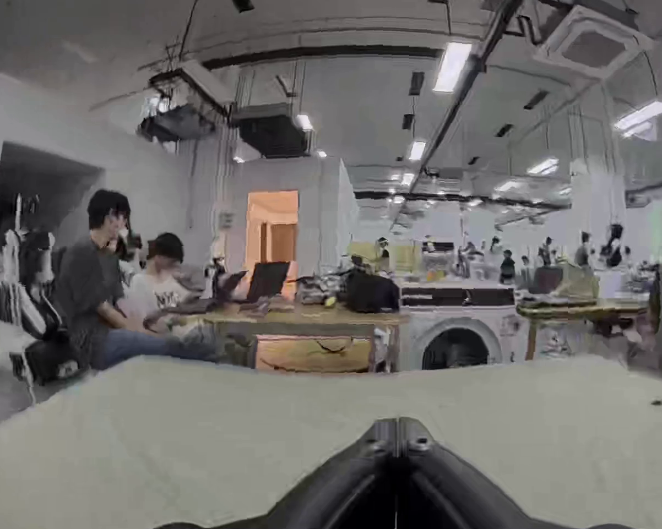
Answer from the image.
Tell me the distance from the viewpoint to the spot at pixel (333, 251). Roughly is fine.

About 649 centimeters.

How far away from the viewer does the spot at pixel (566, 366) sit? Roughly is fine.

Approximately 93 centimeters.

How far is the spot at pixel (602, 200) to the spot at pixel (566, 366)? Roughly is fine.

roughly 634 centimeters

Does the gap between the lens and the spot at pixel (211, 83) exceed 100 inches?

yes

